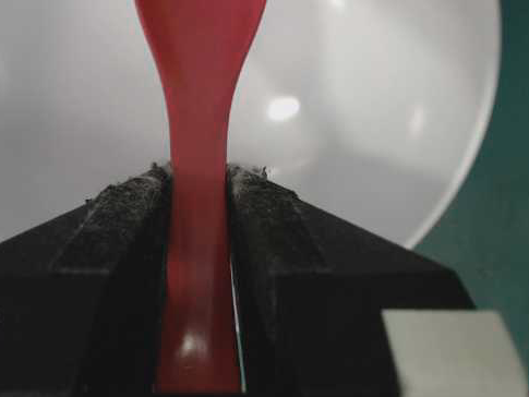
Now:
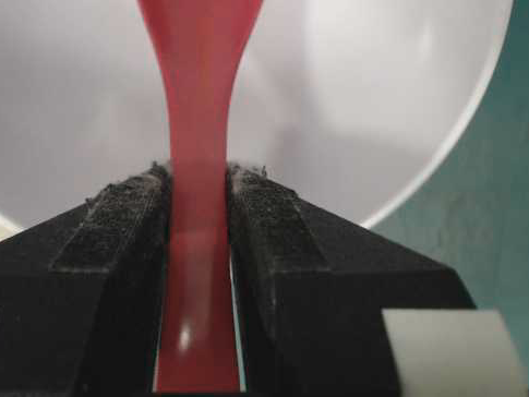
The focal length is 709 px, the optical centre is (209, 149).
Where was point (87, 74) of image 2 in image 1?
[104, 136]
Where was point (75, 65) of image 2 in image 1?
[93, 127]
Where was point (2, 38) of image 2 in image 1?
[27, 99]
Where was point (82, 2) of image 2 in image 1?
[102, 69]
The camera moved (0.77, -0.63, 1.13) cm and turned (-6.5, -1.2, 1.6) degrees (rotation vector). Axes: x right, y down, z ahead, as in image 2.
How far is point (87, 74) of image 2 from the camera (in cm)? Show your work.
Match in image 1: (104, 136)
Lens distortion: small
Corrected for the turn = (104, 136) rotated by (6.5, 1.2, -1.6) degrees = (117, 58)
Parallax in x = 117 − 87 = 30 px
Pixels from centre = 117 − 209 = -92 px
Depth = (focal length × move right − pixels from centre × move ahead) / parallax = (709 × 0.77 − (-92) × 1.13) / 30 = (545.93 − (-103.96)) / 30 = 649.89 / 30 = 21.7 cm
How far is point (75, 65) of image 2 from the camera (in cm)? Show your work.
Match in image 1: (93, 127)
Lens distortion: small
Corrected for the turn = (93, 127) rotated by (6.5, 1.2, -1.6) degrees = (105, 49)
Parallax in x = 105 − 75 = 30 px
Pixels from centre = 105 − 209 = -104 px
Depth = (focal length × move right − pixels from centre × move ahead) / parallax = (709 × 0.77 − (-104) × 1.13) / 30 = (545.93 − (-117.52)) / 30 = 663.45 / 30 = 22.1 cm
